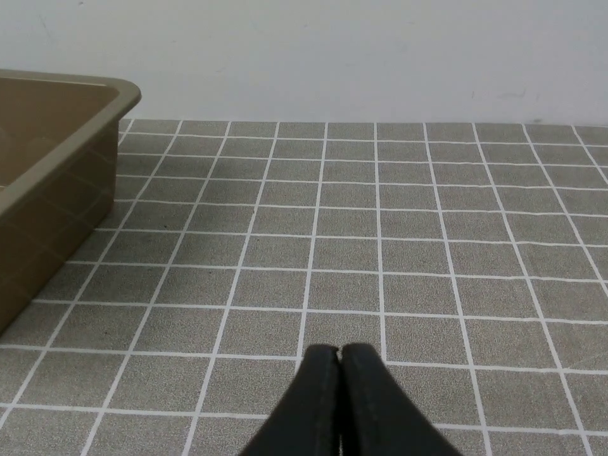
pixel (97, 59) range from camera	0.561 metres
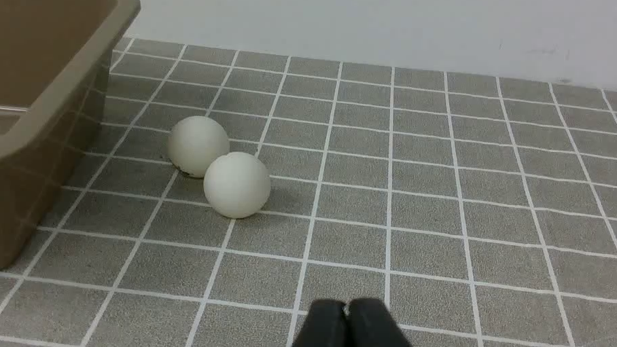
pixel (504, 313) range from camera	0.332 metres
